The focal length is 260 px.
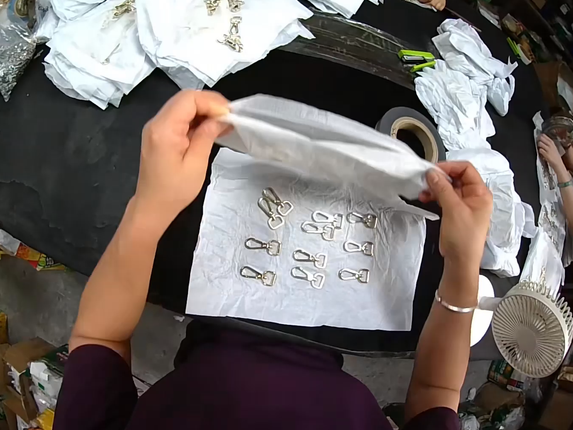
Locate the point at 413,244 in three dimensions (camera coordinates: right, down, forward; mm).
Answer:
(201, 44, 373)

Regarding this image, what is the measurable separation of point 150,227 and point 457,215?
0.30 meters

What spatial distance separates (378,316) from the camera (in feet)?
1.16

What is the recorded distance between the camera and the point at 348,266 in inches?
14.63

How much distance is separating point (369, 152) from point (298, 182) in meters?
0.14

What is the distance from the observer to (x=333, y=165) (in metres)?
0.29

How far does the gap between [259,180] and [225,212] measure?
0.215ft

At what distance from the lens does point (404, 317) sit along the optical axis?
1.175ft

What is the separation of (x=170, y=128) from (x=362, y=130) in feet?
0.59

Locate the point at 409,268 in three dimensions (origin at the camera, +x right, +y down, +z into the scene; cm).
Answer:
(19.5, 8.2, 37.1)

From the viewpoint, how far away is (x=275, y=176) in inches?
14.44

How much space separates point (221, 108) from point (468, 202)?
0.27 metres

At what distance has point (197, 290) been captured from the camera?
0.31 metres

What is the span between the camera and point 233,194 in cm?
36.0

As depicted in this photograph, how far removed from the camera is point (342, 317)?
1.130 ft

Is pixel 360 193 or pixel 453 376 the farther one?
pixel 360 193

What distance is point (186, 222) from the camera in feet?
1.08

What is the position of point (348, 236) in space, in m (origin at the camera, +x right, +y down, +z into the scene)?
(0.093, 0.032, 0.380)

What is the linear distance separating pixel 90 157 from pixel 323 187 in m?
0.39
